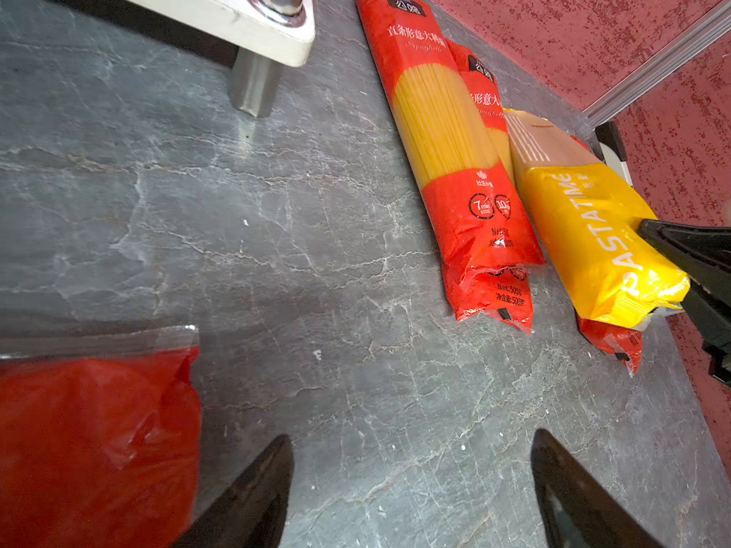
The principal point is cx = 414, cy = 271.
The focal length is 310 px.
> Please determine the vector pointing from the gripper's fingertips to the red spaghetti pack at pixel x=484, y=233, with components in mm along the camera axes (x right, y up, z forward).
[53, 78, 132]
